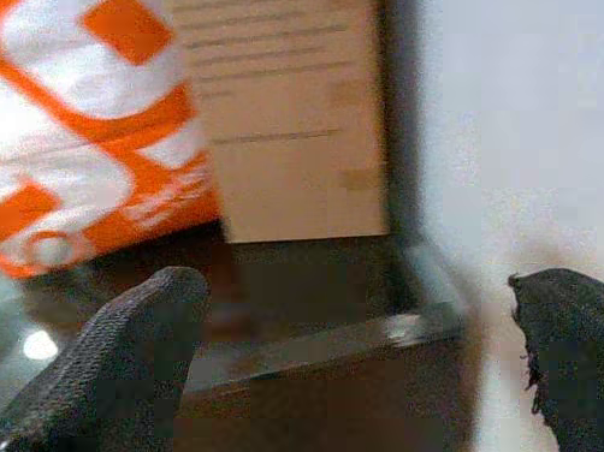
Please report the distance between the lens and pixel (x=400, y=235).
51.4 cm
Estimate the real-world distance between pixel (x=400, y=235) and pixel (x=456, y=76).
19.0 cm
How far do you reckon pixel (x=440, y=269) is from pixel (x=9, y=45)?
43.3 cm
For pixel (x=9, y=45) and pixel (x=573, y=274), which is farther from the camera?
Pixel (x=9, y=45)
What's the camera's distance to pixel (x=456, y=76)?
37.1 cm
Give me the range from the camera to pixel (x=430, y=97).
42.6 cm
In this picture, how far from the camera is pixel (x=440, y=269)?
45.9 cm
